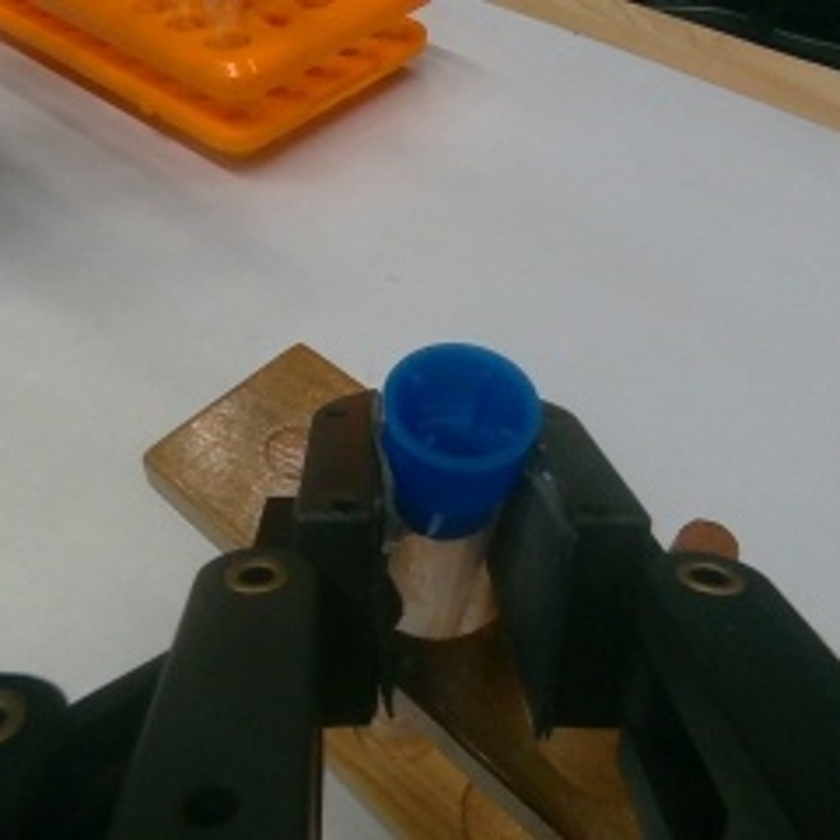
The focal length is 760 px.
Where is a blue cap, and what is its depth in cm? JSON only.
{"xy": [463, 414], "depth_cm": 9.1}
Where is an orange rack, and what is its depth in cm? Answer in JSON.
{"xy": [232, 68], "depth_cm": 27.1}
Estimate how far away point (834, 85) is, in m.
0.393
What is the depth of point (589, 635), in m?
0.075
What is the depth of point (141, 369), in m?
0.244
